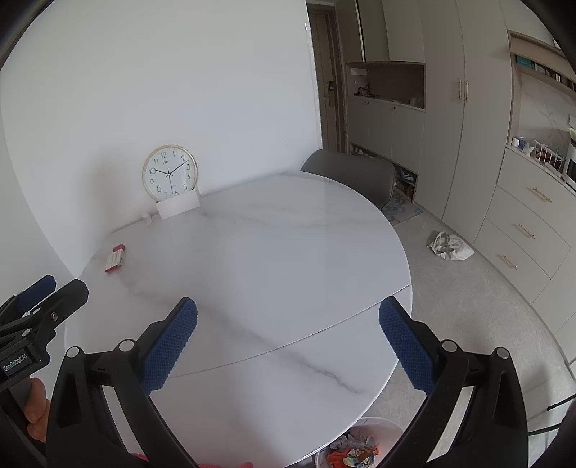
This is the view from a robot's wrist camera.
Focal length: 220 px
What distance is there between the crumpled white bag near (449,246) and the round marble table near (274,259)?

Approximately 153.9 centimetres

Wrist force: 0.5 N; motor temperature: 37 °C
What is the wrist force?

The wrist force is 0.5 N.

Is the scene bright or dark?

Bright

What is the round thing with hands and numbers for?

Telling the time

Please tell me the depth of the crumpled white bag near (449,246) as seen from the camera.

Approximately 141.2 centimetres

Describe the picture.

A gripper's dark jaws reach over a white marble-look table with a clock by the wall, with white cabinets and a grey floor beyond.

